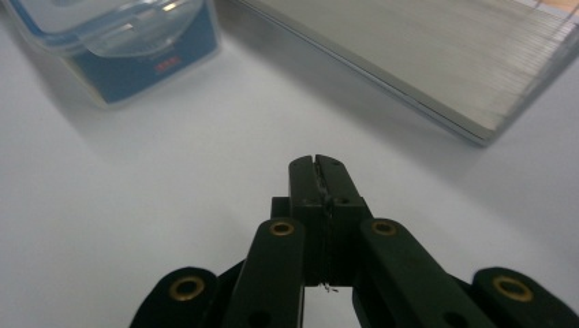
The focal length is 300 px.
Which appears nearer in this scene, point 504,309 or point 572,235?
point 504,309

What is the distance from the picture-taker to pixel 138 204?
18.9 cm

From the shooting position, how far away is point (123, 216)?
0.185m

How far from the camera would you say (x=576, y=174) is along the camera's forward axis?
7.45 inches

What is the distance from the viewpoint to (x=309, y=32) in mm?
254

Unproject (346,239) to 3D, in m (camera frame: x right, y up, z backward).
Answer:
(0.015, -0.020, -0.078)

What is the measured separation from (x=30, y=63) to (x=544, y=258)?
408 millimetres

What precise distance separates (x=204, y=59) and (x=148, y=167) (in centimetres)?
11.0

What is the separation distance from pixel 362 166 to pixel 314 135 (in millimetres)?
40

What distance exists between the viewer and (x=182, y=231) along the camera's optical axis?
179 millimetres

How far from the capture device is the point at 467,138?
8.10 inches

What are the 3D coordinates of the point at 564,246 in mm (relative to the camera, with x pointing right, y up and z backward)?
(156, -47, -167)

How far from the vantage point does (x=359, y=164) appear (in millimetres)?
199

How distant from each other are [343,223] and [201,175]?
14.1 centimetres

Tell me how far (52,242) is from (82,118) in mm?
98

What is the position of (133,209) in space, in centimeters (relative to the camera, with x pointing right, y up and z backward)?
(-9.9, -2.9, -18.7)

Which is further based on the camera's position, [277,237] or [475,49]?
[475,49]

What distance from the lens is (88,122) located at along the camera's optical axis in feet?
0.739

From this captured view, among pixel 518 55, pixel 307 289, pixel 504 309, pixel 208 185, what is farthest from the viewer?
pixel 518 55

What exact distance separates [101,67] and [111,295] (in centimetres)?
15.0

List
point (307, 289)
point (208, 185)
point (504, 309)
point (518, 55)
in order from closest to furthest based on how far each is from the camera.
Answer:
point (504, 309)
point (307, 289)
point (208, 185)
point (518, 55)

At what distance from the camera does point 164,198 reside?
0.625 ft

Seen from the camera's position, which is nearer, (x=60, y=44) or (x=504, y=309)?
(x=504, y=309)
